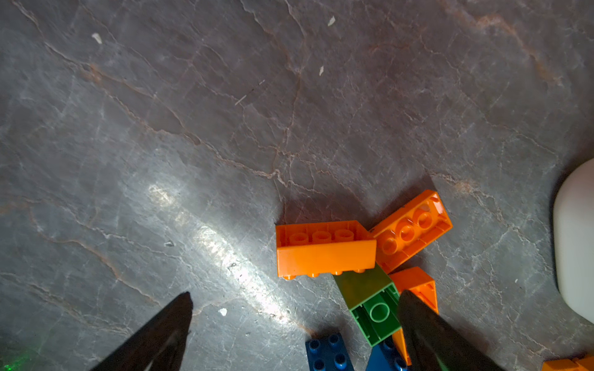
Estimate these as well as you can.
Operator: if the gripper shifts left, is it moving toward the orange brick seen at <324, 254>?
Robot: No.
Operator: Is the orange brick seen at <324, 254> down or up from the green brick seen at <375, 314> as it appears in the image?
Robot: Up.
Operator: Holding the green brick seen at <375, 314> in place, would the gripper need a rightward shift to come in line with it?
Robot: Yes.
